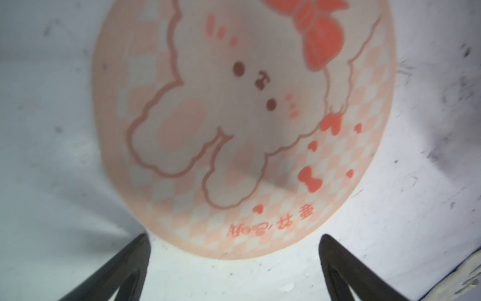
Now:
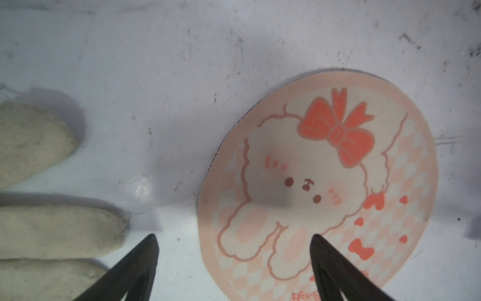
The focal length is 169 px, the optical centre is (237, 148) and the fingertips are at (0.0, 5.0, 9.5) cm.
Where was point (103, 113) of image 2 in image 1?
out of view
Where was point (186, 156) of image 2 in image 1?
out of view
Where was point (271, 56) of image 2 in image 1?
out of view
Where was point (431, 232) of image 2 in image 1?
[373, 170]
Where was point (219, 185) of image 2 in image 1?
[129, 43]
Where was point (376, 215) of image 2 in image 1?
[330, 141]
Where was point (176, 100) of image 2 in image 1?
out of view
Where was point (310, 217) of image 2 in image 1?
[260, 129]
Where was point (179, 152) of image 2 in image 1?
out of view
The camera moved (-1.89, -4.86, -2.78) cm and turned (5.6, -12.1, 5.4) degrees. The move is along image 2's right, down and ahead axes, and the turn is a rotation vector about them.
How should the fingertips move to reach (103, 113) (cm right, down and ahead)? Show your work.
Match in image 1: out of view, so can't triangulate
Depth ~ 8.5 cm
Right of the camera ~ -6.8 cm
Down from the camera ~ -1.6 cm
From the fingertips = (right, down, depth) - fingertips = (-6.8, -1.6, 8.5) - (0.0, 5.0, 9.5) = (-6.8, -6.6, -1.0) cm
Would the fingertips close on that exact spot? no
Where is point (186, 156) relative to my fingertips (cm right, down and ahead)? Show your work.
Match in image 1: out of view, so can't triangulate
Depth ~ 9.6 cm
Right of the camera = (x - centre x) * depth / focal length = (186 - 237) * 9.6 / 169 = -2.9 cm
Down from the camera = (y - centre y) * depth / focal length = (156 - 148) * 9.6 / 169 = 0.5 cm
From the fingertips = (right, down, depth) - fingertips = (-2.9, 0.5, 9.6) - (0.0, 5.0, 9.5) = (-2.9, -4.5, 0.1) cm
Would the fingertips close on that exact spot? no
